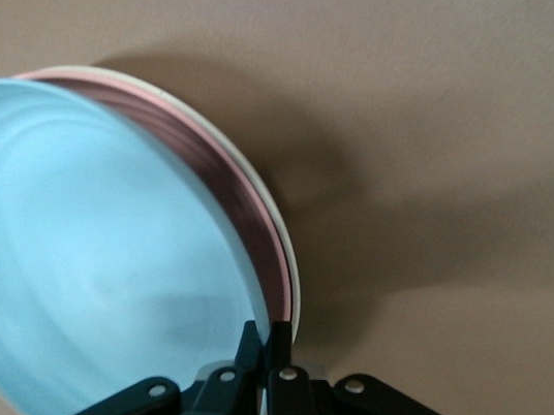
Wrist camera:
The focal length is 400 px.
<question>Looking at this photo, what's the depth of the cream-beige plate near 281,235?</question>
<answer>16.8 centimetres</answer>
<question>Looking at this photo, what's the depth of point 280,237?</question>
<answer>16.8 centimetres</answer>
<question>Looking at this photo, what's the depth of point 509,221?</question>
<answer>15.8 centimetres</answer>
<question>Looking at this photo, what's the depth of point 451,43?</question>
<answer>14.2 centimetres</answer>
